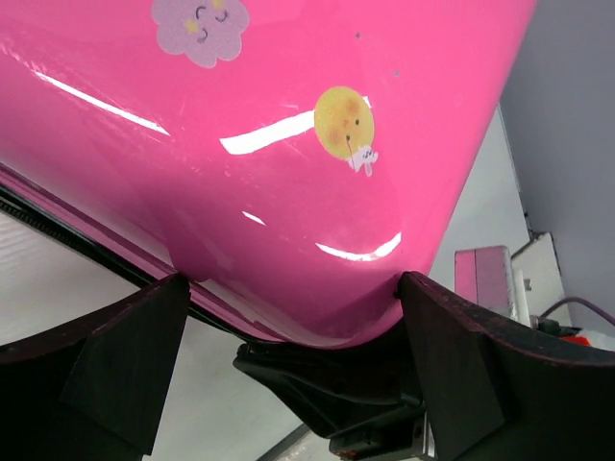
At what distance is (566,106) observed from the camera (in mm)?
590

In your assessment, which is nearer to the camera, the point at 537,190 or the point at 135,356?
the point at 135,356

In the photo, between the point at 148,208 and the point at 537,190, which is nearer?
the point at 148,208

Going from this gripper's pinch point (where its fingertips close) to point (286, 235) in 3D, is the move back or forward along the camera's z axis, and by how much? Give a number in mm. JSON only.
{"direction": "back", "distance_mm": 33}

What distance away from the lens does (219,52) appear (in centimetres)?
9.9

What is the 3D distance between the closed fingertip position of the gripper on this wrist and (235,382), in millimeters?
231

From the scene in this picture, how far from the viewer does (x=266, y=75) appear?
0.345 ft

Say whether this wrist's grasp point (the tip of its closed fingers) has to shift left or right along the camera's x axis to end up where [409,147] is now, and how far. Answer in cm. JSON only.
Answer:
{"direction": "right", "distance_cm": 4.3}

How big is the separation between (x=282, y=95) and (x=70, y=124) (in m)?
0.055

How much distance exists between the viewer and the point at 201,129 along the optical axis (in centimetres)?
9.9

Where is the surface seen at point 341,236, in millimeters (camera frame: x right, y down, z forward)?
(10, 0, 125)

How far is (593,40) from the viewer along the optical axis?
0.537 meters

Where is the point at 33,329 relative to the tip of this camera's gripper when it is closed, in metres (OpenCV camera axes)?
(-0.186, 0.049, 0.108)

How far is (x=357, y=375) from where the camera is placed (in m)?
0.205

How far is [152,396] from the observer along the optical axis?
0.371ft

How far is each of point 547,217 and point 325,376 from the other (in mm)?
634

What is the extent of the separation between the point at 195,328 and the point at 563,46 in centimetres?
65.5

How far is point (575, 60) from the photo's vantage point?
0.561 metres

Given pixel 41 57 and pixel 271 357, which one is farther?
pixel 271 357

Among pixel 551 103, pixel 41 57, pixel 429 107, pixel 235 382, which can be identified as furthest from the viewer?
pixel 551 103

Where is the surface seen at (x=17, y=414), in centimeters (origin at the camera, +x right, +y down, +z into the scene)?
(-4.9, 3.0, 6.3)

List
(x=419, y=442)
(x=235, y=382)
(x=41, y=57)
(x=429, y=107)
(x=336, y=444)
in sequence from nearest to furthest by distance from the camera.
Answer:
(x=41, y=57) < (x=429, y=107) < (x=419, y=442) < (x=336, y=444) < (x=235, y=382)

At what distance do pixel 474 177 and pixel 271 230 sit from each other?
51.5 centimetres

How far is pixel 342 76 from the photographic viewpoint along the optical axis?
0.389 feet

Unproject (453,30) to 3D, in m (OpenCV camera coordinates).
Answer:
(0.057, -0.082, 0.149)

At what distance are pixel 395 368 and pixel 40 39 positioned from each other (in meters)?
0.187

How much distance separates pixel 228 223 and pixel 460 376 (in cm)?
7.4
